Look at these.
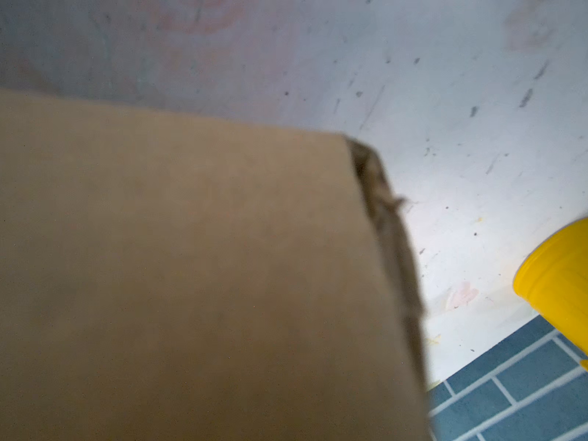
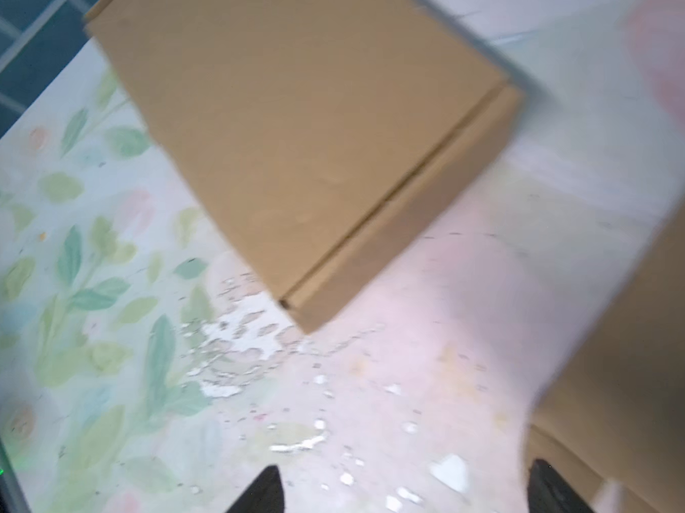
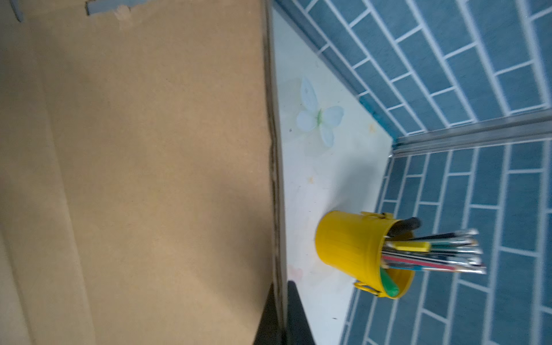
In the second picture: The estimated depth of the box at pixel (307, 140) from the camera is 20 cm.
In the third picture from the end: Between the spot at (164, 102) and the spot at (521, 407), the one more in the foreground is the spot at (164, 102).
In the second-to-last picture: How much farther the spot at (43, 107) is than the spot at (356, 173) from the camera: 21 cm.
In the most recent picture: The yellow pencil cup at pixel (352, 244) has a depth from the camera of 28 cm.
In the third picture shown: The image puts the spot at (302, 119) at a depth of 33 cm.
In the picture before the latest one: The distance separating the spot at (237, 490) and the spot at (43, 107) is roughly 39 cm.
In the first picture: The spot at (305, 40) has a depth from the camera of 10 cm.
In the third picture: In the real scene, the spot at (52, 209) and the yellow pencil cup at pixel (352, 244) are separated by 31 cm, point to point.
